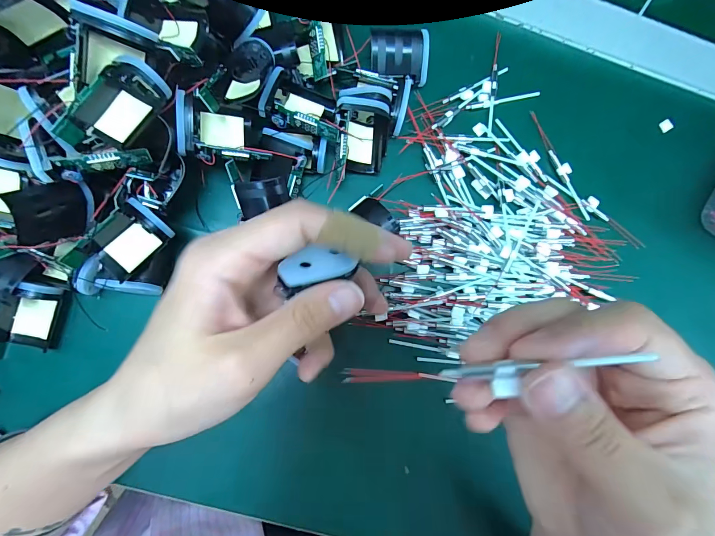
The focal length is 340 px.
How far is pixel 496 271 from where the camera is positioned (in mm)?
240

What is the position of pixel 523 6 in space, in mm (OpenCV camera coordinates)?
(132, -209, 275)

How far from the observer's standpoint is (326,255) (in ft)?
0.488

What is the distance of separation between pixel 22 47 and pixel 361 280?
212 mm

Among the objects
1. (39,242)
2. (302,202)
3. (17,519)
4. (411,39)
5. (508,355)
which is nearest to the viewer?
(508,355)

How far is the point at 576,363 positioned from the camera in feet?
0.340

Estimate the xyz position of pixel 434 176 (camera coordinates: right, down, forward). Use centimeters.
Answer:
(5.6, -6.7, 25.1)

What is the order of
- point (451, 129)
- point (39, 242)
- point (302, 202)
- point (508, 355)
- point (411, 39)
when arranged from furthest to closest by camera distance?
point (451, 129) → point (411, 39) → point (39, 242) → point (302, 202) → point (508, 355)

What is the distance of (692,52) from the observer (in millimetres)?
286

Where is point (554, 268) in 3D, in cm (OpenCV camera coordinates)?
(13.6, 0.0, 23.9)

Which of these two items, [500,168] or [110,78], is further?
[500,168]

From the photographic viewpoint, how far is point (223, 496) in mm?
229

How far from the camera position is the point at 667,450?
0.108 metres

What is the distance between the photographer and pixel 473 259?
0.795 feet

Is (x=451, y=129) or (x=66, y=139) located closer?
(x=66, y=139)

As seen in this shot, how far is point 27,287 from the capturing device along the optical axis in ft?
0.664

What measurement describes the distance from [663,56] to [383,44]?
0.238 metres

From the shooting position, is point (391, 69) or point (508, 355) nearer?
point (508, 355)

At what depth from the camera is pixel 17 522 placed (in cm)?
15.9

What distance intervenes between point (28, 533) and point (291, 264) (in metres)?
0.183

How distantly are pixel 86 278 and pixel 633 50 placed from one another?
1.422 ft

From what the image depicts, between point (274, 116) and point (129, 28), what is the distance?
8.0 centimetres

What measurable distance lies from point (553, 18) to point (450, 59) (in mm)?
95
